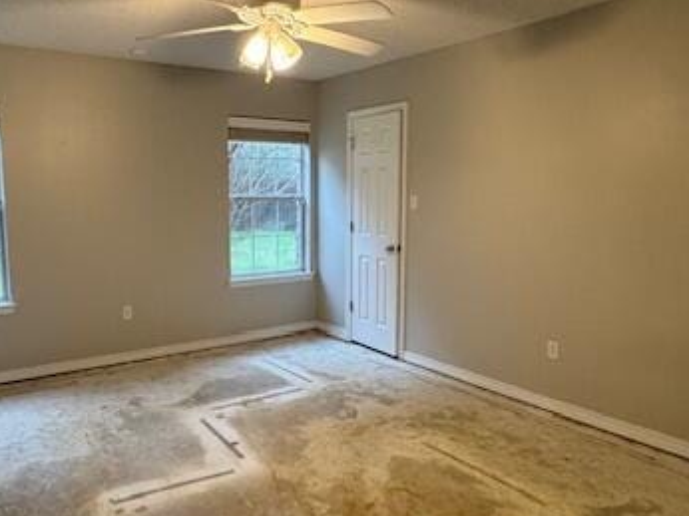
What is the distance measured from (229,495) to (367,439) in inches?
37.0

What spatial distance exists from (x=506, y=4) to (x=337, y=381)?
2702mm

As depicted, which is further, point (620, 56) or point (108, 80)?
point (108, 80)

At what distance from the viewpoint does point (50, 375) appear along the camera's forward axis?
4.22 m

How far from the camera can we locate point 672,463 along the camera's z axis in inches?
127

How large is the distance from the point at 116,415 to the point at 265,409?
95 cm

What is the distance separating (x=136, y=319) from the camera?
465 cm

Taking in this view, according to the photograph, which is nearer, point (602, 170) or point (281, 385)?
point (602, 170)

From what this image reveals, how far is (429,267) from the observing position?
4624 millimetres

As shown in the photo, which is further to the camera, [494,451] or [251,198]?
[251,198]

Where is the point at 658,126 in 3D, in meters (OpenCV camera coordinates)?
(1.64, -0.70, 3.29)

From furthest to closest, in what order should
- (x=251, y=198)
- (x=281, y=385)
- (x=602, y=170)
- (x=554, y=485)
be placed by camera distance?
(x=251, y=198), (x=281, y=385), (x=602, y=170), (x=554, y=485)

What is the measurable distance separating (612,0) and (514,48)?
65cm

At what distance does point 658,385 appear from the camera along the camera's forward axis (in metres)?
3.39

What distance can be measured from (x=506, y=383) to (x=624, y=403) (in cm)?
78

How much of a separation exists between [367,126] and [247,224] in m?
1.39

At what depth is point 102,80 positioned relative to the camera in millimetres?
4284

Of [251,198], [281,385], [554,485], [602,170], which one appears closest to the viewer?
[554,485]

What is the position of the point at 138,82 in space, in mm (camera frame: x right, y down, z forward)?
(-1665, -1404, 4460)

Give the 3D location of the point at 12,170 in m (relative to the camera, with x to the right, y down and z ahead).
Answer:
(-2.40, -0.63, 3.92)

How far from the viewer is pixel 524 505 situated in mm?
2728

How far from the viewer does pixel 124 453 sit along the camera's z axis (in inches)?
120

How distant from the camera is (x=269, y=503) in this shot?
2.62 metres
